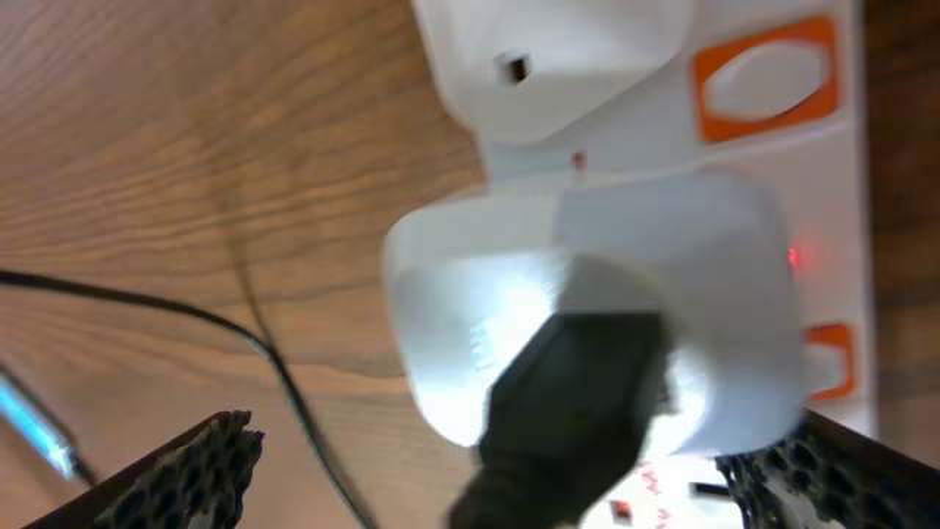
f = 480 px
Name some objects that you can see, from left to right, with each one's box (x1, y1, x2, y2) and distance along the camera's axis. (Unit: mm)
blue pen: [0, 367, 94, 482]; 424 mm
white power strip: [480, 0, 877, 436]; 81 mm
white power strip: [582, 457, 742, 529]; 113 mm

